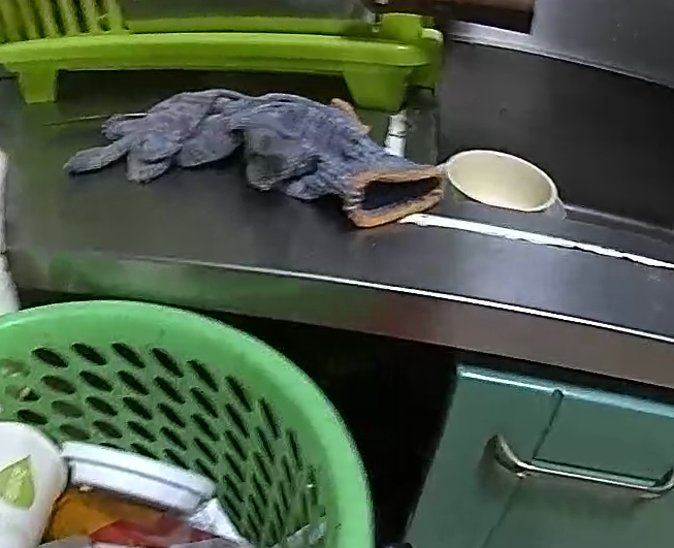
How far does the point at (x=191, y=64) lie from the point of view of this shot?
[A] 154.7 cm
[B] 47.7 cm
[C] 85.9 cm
B
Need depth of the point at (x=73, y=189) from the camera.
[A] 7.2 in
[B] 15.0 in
B
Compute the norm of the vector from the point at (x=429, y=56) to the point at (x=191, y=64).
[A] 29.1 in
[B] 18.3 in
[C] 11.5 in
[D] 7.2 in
D
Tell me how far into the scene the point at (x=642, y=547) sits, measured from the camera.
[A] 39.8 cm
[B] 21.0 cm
A
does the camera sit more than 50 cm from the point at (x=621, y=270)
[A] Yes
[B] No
B
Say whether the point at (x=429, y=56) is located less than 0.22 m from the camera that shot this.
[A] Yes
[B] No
B
